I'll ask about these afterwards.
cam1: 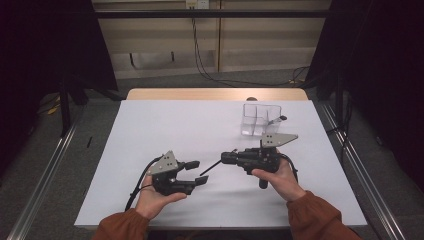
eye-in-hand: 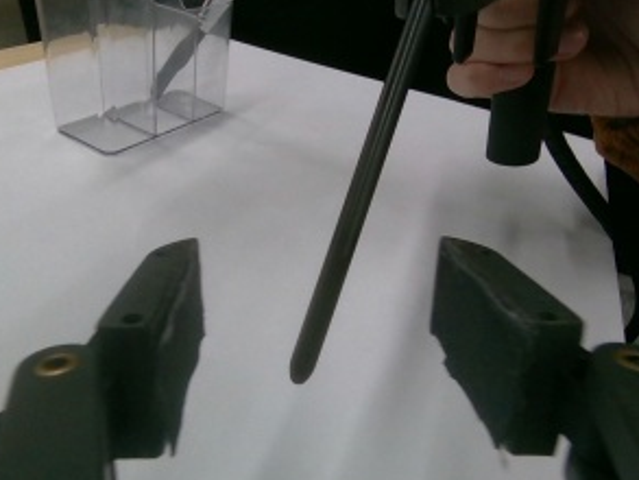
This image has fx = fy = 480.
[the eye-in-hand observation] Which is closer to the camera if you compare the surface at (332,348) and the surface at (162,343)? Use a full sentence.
When the surface at (332,348) and the surface at (162,343) are compared by distance to the camera, the closer is the surface at (162,343).
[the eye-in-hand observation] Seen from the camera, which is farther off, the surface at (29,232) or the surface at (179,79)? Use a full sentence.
Of the pair the surface at (29,232) and the surface at (179,79), the one farther out is the surface at (179,79).
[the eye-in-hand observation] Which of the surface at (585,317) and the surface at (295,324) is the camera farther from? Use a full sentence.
Seen from the camera, of the surface at (585,317) and the surface at (295,324) the further one is the surface at (585,317).
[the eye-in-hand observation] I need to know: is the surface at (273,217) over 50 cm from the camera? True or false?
false
